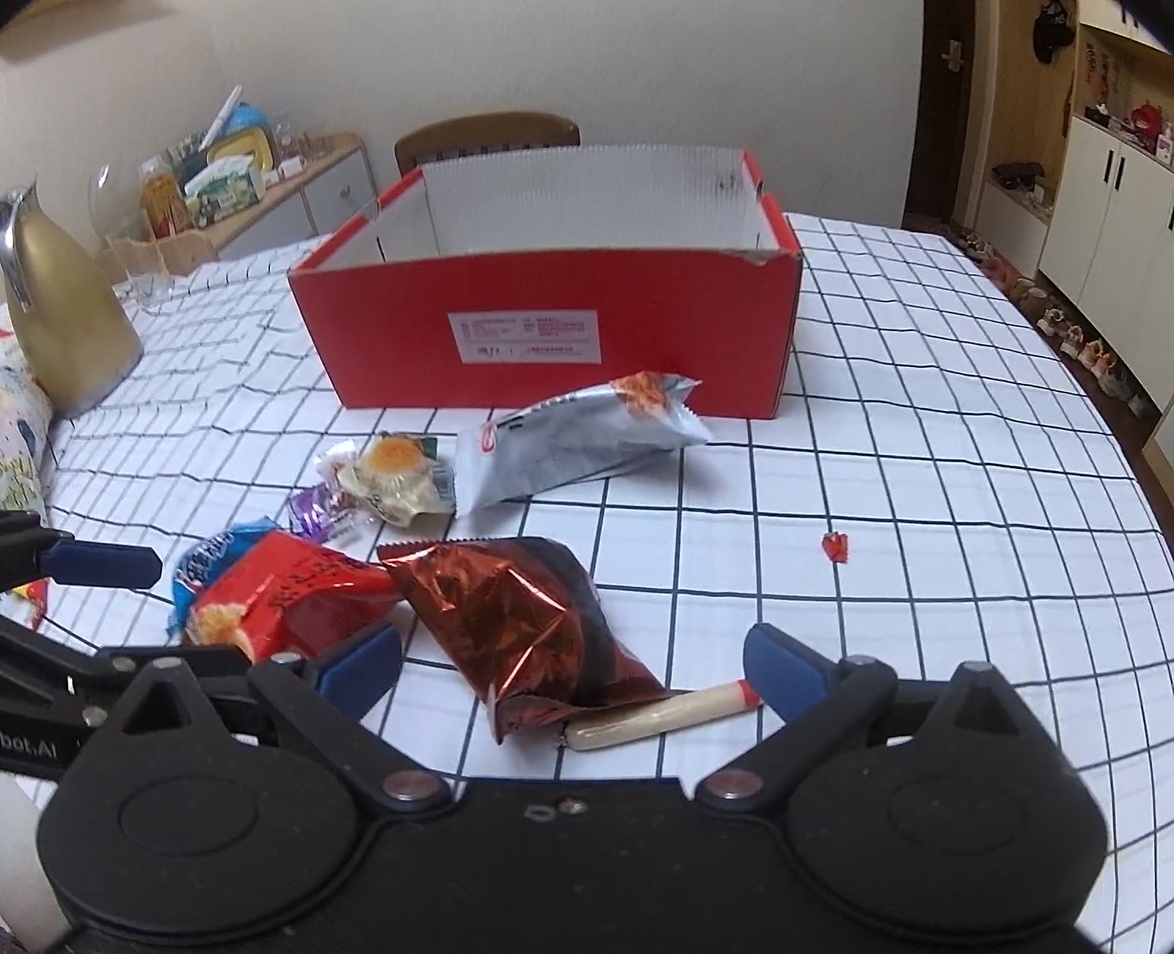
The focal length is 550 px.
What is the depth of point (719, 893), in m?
0.041
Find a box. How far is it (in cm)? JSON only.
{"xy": [503, 279], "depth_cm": 24.8}
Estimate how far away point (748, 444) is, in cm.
28.8
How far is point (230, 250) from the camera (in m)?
0.662
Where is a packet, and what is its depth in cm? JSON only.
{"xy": [577, 435], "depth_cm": 25.8}
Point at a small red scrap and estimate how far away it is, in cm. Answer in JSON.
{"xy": [833, 541], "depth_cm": 23.4}
